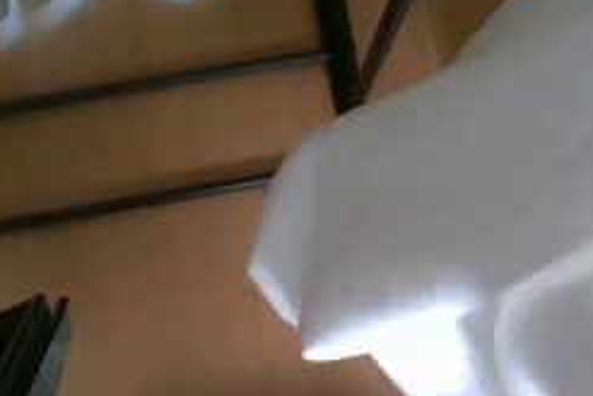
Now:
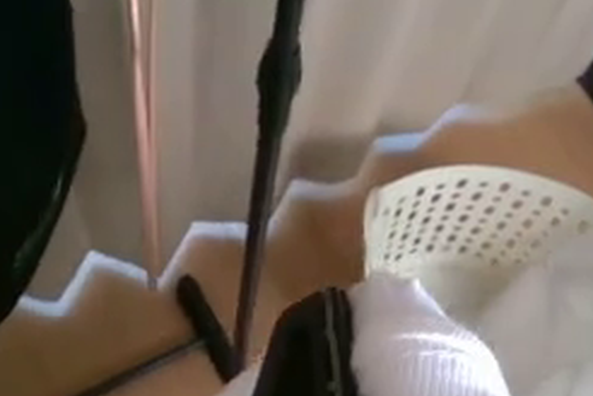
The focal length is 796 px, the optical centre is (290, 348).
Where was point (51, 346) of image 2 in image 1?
[155, 8]
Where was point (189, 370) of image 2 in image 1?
[303, 85]
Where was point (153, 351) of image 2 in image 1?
[268, 50]
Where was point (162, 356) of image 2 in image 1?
[276, 58]
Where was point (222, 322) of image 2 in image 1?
[356, 37]
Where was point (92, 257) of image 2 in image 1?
out of view
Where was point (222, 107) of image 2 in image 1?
out of view
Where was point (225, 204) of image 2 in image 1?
out of view
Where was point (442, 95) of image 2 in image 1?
out of view
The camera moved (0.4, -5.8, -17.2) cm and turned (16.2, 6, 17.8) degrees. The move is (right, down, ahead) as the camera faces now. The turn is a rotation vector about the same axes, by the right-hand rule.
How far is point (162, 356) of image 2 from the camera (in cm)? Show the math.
Same point in image 1: (276, 58)
Lens distortion: small
Corrected for the turn = (276, 58) rotated by (-16.2, -6, -17.8) degrees = (146, 319)
Parallax in y = 319 − 356 = -37 px
Pixels from centre = 319 − 348 = -29 px
Depth = (focal length × move down − pixels from centre × move ahead) ÷ parallax = (796 × (-5.8) − (-29) × (-17.2)) ÷ (-37) = (-4616.8 − 498.8) ÷ (-37) = -5115.6 ÷ (-37) = 138.3 cm
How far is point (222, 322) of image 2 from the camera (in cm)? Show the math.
Same point in image 1: (356, 37)
Lens distortion: small
Corrected for the turn = (356, 37) rotated by (-16.2, -6, -17.8) degrees = (213, 281)
Parallax in y = 281 − 322 = -41 px
Pixels from centre = 281 − 348 = -67 px
Depth = (focal length × move down − pixels from centre × move ahead) ÷ parallax = (796 × (-5.8) − (-67) × (-17.2)) ÷ (-41) = (-4616.8 − 1152.4) ÷ (-41) = -5769.2 ÷ (-41) = 140.7 cm
